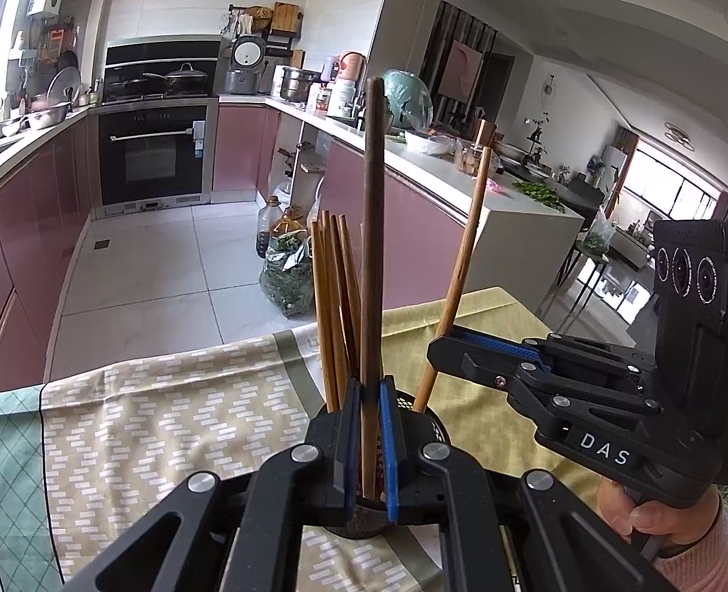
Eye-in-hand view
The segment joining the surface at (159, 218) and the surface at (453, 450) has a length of 2393 millimeters.
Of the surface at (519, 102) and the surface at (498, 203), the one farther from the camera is the surface at (519, 102).
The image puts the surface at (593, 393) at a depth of 108 millimeters.
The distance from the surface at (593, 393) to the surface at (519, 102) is 4998 millimeters.
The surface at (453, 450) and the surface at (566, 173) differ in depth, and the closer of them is the surface at (453, 450).
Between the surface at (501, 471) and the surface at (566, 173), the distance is 6281 millimeters.
